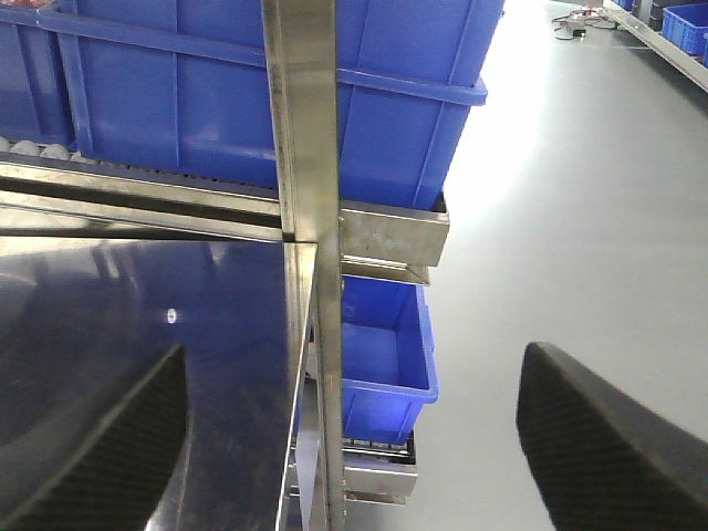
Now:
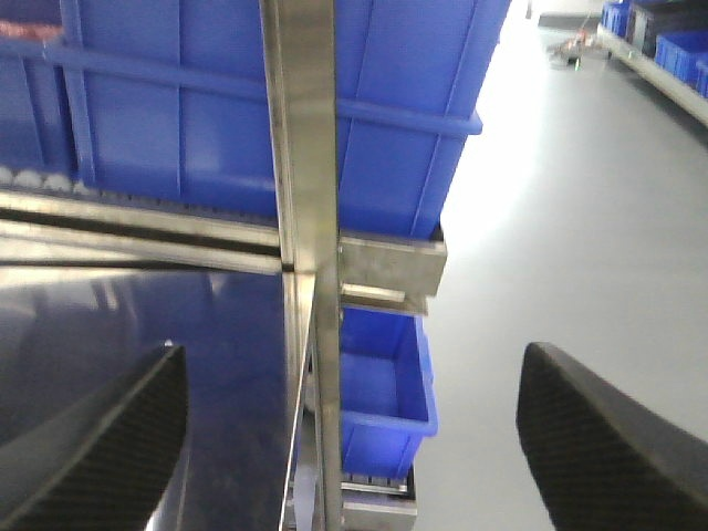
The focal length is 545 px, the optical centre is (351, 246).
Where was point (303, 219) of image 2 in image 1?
[304, 190]
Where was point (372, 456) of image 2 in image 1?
[372, 424]
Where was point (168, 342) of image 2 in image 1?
[169, 310]
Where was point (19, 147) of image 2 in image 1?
[16, 116]
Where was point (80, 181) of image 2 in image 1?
[77, 151]
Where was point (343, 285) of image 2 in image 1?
[344, 255]
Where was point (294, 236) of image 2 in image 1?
[295, 206]
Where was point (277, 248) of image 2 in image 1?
[277, 218]
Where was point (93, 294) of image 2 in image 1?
[94, 263]
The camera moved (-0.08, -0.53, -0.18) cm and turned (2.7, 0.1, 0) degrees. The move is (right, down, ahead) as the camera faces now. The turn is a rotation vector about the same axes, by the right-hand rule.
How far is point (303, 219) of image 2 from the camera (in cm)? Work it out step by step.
Same point in image 1: (304, 190)
Lens distortion: small
Corrected for the turn = (304, 190) rotated by (-2.7, -0.1, 0) degrees = (303, 216)
Parallax in y = 216 - 219 = -3 px, too small to triangulate
Depth ~ 58.2 cm
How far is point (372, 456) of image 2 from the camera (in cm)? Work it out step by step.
Same point in image 1: (372, 424)
Lens distortion: small
Corrected for the turn = (372, 424) rotated by (-2.7, -0.1, 0) degrees = (371, 453)
Parallax in y = 453 - 456 = -3 px, too small to triangulate
Depth ~ 98.0 cm
